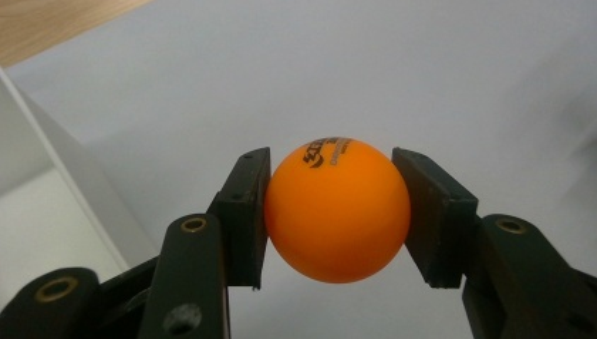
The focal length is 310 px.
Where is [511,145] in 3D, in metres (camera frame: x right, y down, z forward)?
(0.199, -0.022, 0.286)

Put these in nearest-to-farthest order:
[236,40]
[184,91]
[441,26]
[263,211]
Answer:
[263,211]
[184,91]
[236,40]
[441,26]

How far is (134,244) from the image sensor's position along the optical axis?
170mm

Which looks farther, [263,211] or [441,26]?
[441,26]

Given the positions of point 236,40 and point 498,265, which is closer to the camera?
point 498,265

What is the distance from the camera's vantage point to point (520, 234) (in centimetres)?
6.7

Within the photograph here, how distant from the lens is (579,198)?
27.6 centimetres

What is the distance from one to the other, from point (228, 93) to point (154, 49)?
79 mm

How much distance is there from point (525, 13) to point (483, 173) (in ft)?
0.70

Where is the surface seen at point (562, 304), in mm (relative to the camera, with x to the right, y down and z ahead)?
(43, 22, 50)

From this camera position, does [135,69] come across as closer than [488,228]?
No

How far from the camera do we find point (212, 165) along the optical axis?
24.6cm

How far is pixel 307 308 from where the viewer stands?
22.0 cm

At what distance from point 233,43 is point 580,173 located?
0.35 m

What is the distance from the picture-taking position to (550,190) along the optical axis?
27.6cm

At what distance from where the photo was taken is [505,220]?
7.1 centimetres

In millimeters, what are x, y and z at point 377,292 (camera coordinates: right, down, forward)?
(59, 92, 229)

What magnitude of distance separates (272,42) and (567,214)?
309 millimetres

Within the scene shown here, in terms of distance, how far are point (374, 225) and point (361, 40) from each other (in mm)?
272

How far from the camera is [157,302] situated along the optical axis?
0.05 metres

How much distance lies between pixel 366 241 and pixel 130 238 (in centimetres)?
14.5

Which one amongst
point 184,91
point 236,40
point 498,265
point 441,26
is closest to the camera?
point 498,265

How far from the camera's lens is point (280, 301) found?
220 mm
